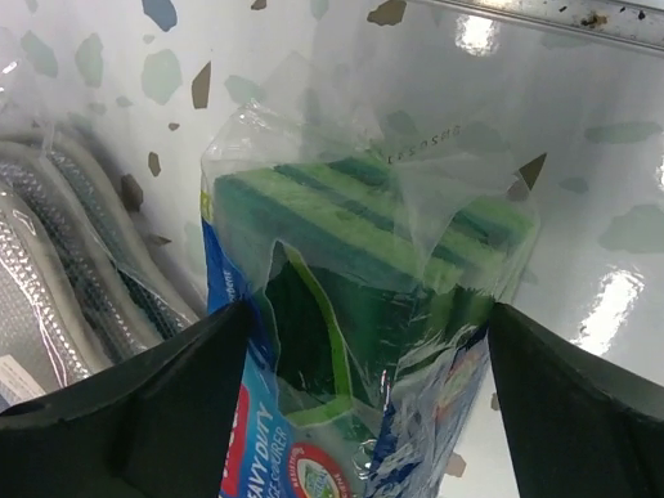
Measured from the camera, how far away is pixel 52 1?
199mm

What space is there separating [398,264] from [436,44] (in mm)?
81

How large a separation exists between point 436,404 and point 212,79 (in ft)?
0.444

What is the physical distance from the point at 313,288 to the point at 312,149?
75 millimetres

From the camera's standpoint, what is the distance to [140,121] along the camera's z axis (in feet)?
0.679

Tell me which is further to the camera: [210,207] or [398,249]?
[210,207]

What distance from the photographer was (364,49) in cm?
16.0

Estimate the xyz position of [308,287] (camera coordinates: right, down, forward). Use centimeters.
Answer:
(-0.5, 0.9, 11.9)

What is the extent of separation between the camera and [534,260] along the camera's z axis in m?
0.167

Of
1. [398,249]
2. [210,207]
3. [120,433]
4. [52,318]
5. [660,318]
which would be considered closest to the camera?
[120,433]

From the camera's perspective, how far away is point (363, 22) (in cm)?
15.7

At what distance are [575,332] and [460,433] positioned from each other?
0.233 feet

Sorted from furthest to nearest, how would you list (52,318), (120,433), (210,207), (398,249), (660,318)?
(52,318), (660,318), (210,207), (398,249), (120,433)

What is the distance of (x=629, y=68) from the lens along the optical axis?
133mm

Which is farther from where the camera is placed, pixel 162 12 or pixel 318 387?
pixel 162 12

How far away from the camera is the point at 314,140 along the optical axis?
17.9 cm

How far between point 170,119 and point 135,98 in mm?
16

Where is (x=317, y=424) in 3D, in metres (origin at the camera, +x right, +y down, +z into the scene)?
(-0.004, 0.045, 0.130)

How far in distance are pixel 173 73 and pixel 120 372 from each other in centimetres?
13.1

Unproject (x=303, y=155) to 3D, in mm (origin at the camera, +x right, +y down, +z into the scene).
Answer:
(-10, -33, 180)

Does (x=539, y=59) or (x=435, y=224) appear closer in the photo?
(x=435, y=224)

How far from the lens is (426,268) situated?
0.349 feet

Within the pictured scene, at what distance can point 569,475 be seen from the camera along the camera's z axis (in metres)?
0.087
